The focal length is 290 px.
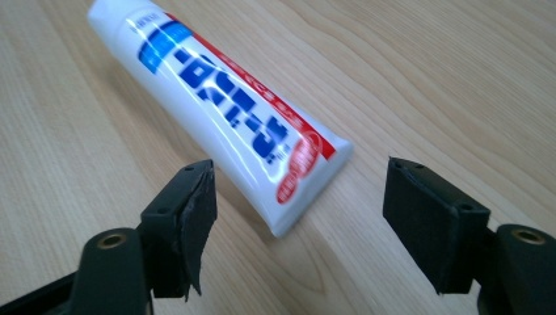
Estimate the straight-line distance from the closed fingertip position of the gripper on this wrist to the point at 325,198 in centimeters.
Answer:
4.0

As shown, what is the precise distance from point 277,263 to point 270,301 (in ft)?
0.052

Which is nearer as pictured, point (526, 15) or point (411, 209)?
point (411, 209)

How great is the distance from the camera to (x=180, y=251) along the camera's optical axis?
0.066 m

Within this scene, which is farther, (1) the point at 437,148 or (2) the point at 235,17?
(2) the point at 235,17

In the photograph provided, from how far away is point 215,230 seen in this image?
136 mm

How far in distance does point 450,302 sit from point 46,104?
0.769 feet

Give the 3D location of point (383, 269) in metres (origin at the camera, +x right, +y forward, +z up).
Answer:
(0.049, 0.132, -0.052)

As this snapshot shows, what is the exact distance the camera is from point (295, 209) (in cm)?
13.0

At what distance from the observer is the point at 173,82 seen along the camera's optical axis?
0.137 m

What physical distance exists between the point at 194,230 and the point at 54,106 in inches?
5.87

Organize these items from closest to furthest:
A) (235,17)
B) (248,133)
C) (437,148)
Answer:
(248,133)
(437,148)
(235,17)

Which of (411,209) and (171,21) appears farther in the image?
(171,21)

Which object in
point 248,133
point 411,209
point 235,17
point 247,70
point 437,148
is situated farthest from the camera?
point 235,17

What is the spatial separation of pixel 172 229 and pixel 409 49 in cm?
19.8

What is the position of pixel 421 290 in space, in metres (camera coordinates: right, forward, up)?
(0.066, 0.129, -0.061)

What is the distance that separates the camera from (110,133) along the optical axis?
15.8cm

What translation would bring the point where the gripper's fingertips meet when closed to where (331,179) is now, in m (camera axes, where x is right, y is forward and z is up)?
(0.019, 0.039, -0.005)

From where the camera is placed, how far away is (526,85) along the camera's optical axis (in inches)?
7.31

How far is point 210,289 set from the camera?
0.410 feet

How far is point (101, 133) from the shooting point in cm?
15.7

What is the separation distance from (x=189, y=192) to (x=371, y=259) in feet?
0.323

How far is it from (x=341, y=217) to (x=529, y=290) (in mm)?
94

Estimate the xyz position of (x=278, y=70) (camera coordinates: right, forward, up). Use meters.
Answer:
(0.001, 0.183, 0.056)

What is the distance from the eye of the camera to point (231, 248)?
5.23 inches

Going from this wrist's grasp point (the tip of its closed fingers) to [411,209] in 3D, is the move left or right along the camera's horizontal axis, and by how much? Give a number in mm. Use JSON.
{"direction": "right", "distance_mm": 30}

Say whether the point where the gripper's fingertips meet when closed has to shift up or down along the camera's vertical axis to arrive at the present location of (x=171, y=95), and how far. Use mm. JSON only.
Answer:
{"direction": "up", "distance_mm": 37}
